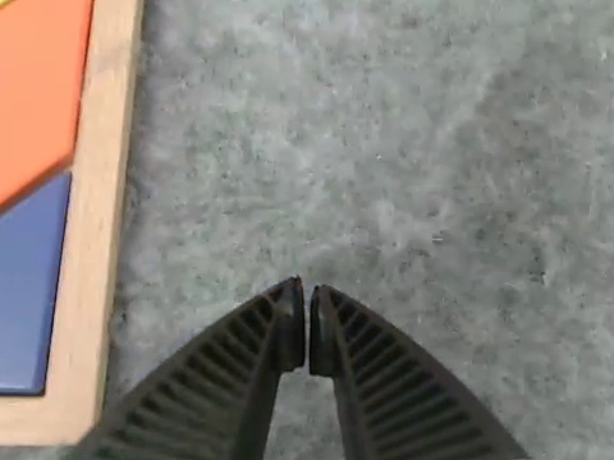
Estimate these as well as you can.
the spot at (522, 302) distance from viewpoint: 6 inches.
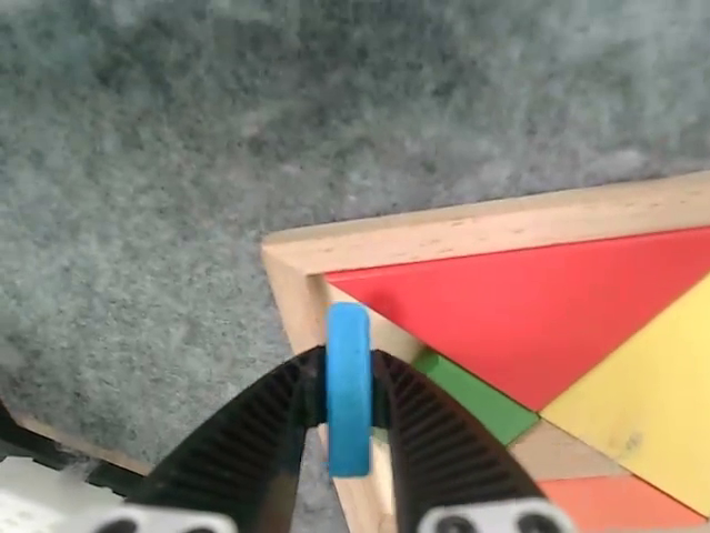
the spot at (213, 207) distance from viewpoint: 5 inches.
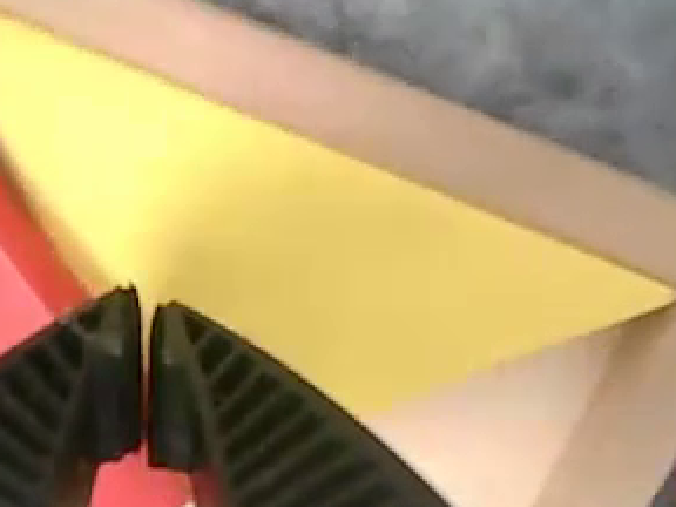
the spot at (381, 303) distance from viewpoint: 5 inches.
